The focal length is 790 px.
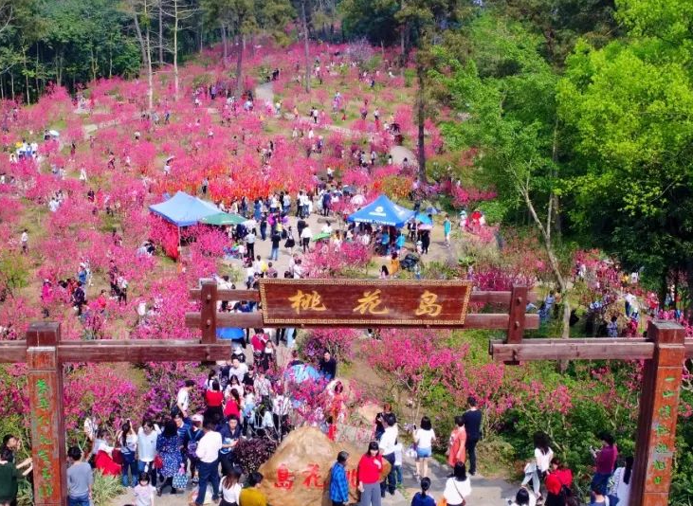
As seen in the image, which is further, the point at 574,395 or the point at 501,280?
the point at 501,280

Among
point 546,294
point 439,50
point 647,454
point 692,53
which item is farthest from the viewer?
point 439,50

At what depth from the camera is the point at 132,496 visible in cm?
1097

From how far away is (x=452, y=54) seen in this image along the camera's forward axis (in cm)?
2913

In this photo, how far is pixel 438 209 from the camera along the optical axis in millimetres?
30202

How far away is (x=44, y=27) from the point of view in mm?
42860

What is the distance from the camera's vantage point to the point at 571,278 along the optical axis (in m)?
20.2

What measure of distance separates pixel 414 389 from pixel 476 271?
280 inches

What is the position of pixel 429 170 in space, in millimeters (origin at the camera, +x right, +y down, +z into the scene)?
(3650, -3640, 34436)

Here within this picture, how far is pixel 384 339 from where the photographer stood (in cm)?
1430

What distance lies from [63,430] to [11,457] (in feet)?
3.13

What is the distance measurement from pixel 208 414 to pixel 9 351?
3.81m

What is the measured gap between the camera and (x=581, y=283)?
20585 mm

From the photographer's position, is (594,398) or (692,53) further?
(692,53)

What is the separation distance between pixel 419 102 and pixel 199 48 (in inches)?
1242

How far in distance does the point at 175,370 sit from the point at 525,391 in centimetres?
583

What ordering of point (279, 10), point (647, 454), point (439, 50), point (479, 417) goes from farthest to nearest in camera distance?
point (279, 10), point (439, 50), point (479, 417), point (647, 454)

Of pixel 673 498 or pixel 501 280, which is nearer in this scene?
pixel 673 498

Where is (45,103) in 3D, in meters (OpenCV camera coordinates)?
(-16.29, -8.07, 42.15)

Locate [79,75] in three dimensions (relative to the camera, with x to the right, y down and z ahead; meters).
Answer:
(-17.15, -11.40, 49.93)

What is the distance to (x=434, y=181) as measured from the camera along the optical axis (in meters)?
33.6

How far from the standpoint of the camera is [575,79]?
64.0ft

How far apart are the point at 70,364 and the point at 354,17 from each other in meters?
30.1
